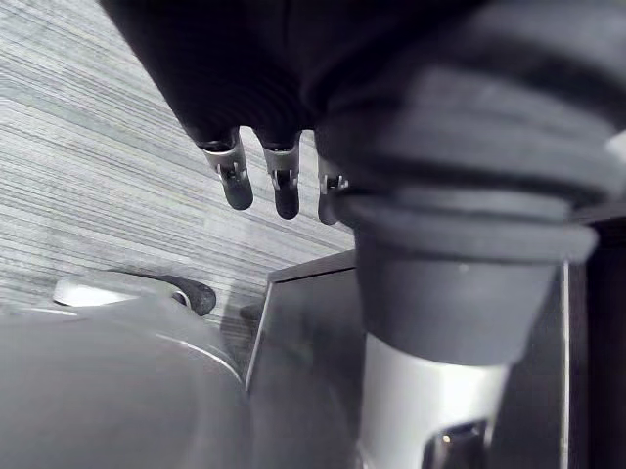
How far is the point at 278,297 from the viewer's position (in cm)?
36.7

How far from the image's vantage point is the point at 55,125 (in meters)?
0.500

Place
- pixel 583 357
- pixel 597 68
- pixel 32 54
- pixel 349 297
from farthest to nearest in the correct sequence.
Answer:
pixel 32 54 > pixel 349 297 > pixel 583 357 > pixel 597 68

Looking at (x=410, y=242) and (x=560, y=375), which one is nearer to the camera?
(x=410, y=242)

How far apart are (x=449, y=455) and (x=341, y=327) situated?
0.167 metres

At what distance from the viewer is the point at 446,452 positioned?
0.228 feet

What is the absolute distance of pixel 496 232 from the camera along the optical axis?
0.052m

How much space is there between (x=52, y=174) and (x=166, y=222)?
187 mm

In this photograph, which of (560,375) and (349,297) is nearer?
(560,375)

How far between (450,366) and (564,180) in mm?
40

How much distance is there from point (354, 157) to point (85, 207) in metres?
0.613

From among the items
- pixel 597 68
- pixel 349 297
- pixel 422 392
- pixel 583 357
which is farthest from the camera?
pixel 349 297

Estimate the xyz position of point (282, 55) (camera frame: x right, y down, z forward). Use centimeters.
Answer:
(-0.8, -4.1, 6.3)

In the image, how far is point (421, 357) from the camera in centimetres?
6.4

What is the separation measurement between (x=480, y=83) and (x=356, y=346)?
194 millimetres

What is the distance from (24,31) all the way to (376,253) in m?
0.765

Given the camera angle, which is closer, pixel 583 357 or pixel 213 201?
pixel 583 357

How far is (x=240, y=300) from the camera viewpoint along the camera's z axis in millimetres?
613

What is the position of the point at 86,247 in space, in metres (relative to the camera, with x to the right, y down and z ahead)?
(-0.401, 0.005, 0.506)

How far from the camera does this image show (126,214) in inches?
21.09

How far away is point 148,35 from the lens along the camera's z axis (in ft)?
0.206

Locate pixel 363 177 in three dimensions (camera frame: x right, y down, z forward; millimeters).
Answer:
(9, -14, 61)

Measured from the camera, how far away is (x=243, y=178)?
6.02 inches
